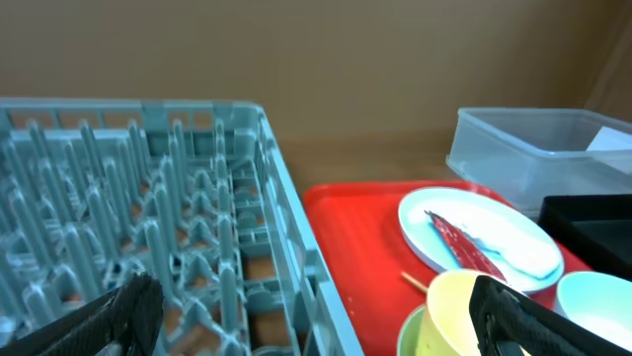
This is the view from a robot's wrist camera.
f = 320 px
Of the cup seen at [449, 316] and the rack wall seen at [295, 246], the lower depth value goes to the cup.
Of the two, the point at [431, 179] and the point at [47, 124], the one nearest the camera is the point at [47, 124].
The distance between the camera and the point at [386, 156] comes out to 0.598 meters.
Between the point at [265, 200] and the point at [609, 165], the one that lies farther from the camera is the point at [609, 165].
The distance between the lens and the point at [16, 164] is 0.333 meters.
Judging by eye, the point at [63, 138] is 0.409 meters from the camera.
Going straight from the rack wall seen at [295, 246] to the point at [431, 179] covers 0.357 meters.
